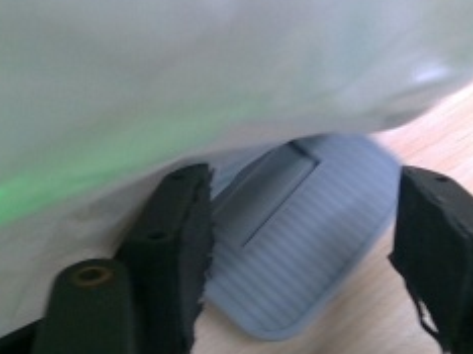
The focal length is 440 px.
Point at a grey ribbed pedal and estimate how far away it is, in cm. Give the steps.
Pixel: (302, 211)
Endpoints: (223, 310), (361, 138)
Apparent span = √((361 − 223)² + (310 − 138)²) = 221 px
Physical span ≈ 6.5 cm
Distance from the camera = focal length × physical span ÷ apparent span = 440 × 6.5 ÷ 221 = 12.9 cm
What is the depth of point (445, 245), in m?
0.080
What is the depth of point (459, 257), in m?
0.075
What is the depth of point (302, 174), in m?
0.140
